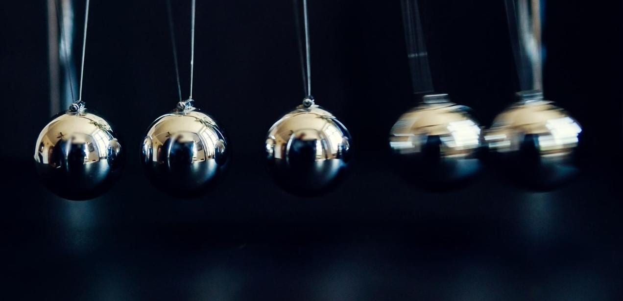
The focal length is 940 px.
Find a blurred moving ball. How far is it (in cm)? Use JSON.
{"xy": [535, 142], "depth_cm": 20.0}
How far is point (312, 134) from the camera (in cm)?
19.4
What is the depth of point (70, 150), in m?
0.20
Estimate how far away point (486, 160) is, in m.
0.21
